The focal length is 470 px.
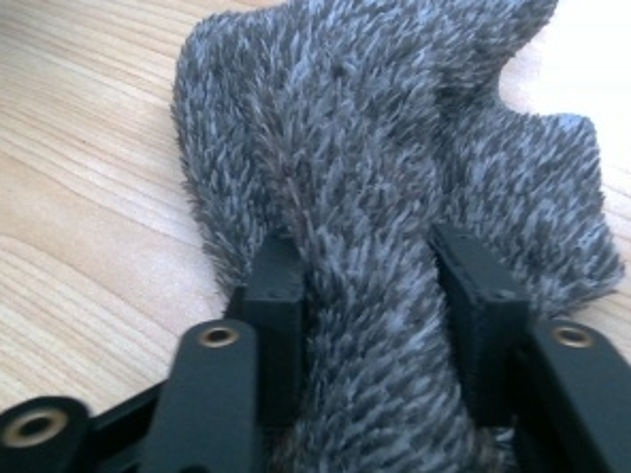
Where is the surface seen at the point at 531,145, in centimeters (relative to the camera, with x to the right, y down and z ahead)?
(5.3, -2.2, 11.2)

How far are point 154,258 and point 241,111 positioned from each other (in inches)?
1.87

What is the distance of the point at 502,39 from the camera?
0.122 m

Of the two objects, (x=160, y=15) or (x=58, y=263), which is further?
(x=160, y=15)

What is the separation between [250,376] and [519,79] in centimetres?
15.5

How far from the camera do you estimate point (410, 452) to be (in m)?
0.071

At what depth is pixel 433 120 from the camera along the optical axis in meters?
0.103

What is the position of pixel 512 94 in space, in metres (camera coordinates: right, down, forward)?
(0.071, -0.051, 0.163)

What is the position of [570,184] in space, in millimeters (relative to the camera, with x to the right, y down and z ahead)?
(58, -12, 103)

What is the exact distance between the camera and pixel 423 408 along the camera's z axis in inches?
2.86

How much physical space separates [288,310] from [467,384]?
32 millimetres

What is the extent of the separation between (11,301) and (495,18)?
148 millimetres

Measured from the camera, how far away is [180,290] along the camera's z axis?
0.120m

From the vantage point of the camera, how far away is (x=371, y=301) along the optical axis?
0.260 ft

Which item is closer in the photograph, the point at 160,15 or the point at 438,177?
the point at 438,177

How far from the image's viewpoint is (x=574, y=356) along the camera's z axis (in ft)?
0.212

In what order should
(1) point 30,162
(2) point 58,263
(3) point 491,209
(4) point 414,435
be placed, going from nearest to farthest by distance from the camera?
(4) point 414,435
(3) point 491,209
(2) point 58,263
(1) point 30,162

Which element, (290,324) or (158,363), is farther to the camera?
(158,363)

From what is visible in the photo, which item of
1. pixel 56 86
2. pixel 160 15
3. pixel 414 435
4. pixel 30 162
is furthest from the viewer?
pixel 160 15

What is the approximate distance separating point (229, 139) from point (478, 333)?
0.072 m

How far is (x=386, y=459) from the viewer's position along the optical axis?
0.071 metres

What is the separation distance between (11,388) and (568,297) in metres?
0.126

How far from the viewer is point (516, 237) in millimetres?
99
